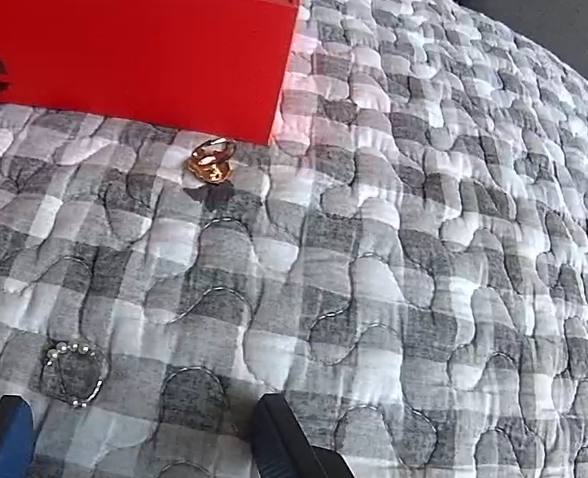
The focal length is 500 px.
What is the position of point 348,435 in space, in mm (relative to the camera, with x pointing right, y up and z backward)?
(17, -51, -126)

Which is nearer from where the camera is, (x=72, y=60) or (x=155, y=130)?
(x=72, y=60)

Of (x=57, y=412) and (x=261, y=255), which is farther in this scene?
(x=261, y=255)

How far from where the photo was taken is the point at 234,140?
0.581ft

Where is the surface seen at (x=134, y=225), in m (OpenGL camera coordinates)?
(-0.048, 0.004, -0.147)

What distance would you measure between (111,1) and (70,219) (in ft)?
0.228

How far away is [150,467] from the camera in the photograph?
10.7 cm

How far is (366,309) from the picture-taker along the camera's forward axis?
149 millimetres

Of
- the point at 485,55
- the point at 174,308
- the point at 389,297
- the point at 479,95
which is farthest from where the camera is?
the point at 485,55

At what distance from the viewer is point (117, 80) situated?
158 millimetres

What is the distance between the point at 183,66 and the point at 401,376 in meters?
0.116

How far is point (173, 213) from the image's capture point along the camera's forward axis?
0.499 ft

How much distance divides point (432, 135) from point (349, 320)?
102 mm

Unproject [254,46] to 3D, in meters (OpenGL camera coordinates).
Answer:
(-0.009, 0.058, -0.145)

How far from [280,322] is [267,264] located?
0.067ft

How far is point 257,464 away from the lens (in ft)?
0.367

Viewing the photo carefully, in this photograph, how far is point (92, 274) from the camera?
134 mm

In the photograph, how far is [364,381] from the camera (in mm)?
136

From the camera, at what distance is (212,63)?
5.95 inches

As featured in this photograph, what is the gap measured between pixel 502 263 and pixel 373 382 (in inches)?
3.06

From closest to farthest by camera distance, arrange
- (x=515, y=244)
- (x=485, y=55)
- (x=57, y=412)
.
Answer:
(x=57, y=412), (x=515, y=244), (x=485, y=55)

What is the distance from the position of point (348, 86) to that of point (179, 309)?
0.432 feet
